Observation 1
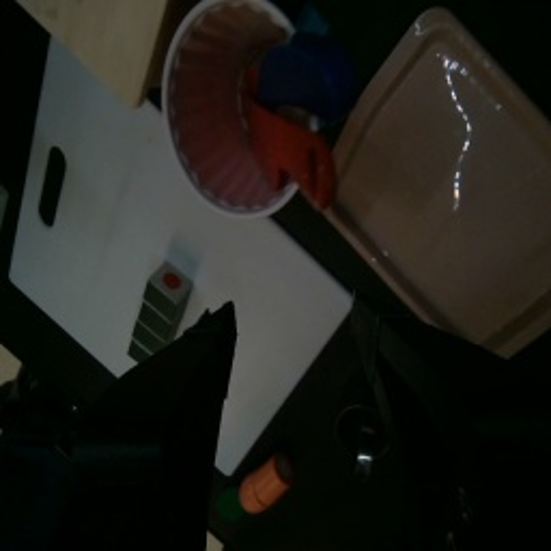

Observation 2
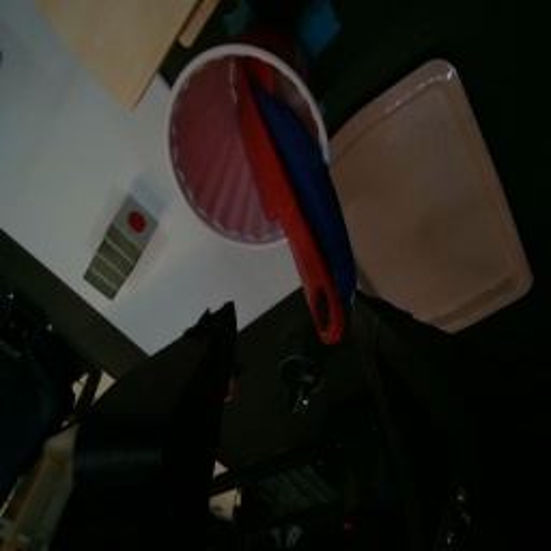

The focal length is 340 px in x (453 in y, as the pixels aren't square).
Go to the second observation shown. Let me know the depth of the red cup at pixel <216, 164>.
9.5 in
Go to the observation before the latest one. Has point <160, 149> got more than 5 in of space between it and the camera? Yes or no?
yes
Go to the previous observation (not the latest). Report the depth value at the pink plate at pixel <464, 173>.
10.6 in
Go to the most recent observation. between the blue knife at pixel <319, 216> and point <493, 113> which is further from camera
point <493, 113>
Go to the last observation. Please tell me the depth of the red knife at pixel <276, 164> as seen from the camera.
7.9 in
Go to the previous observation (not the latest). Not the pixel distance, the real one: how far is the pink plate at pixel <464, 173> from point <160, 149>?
10.7 in
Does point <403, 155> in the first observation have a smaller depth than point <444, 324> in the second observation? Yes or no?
yes
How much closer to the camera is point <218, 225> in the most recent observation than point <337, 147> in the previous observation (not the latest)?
2.4 in
